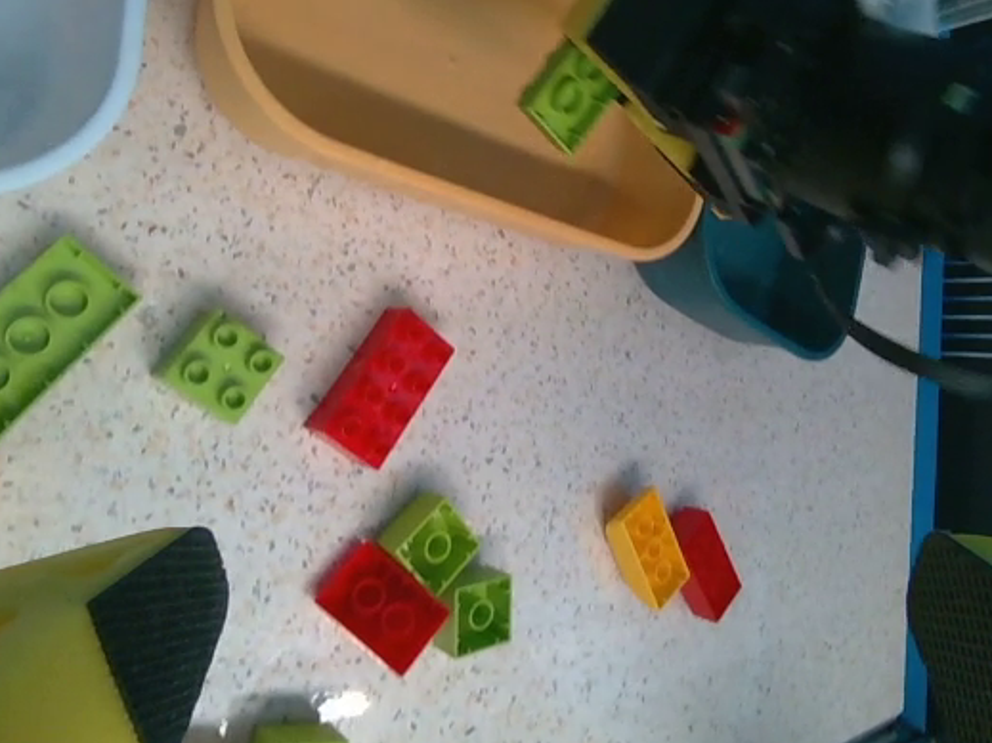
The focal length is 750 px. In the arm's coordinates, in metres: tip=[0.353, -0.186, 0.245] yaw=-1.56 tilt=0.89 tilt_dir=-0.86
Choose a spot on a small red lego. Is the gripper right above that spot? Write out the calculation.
Small red lego: at (388, 379)
Spot straight below the gripper: (125, 417)
Error right in the picture ≈ 0.095 m
Error up in the picture ≈ 0.012 m
Picture right, in the arm's axes = (cos(yaw), sin(yaw)) = (cos(-1.56), sin(-1.56)) = (0.011, -1.000)
Picture up, in the arm's axes = (-sin(yaw), cos(yaw)) = (1.000, 0.011)
Move = error right × picture right + error up × picture up = 0.095 × (0.011, -1.000) + 0.012 × (1.000, 0.011) = (0.013, -0.095) m
Goal = tip + move = (0.353, -0.186) + (0.013, -0.095) = (0.366, -0.281) m
Distance to move = √(0.013² + (-0.095)²) = 0.096 m
Lined up (within 0.02 m)? 0.096 ≥ 0.02, so no
